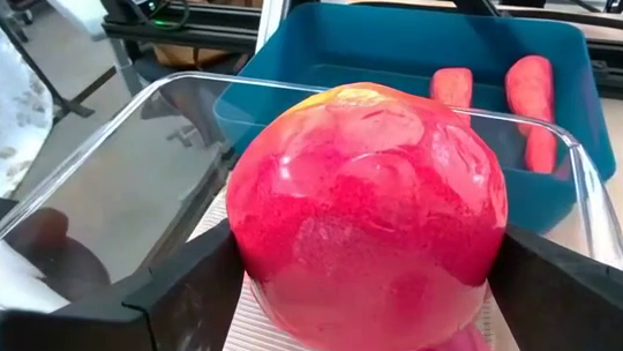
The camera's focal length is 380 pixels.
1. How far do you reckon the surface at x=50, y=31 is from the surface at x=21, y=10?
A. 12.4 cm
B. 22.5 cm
B
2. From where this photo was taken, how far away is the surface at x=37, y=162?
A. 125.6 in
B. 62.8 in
B
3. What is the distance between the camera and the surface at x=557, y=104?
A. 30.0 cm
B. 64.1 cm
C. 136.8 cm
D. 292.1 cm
A
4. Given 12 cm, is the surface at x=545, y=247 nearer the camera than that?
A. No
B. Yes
B
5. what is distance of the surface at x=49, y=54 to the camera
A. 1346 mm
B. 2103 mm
B
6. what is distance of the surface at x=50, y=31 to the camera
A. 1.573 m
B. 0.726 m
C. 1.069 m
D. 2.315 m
D
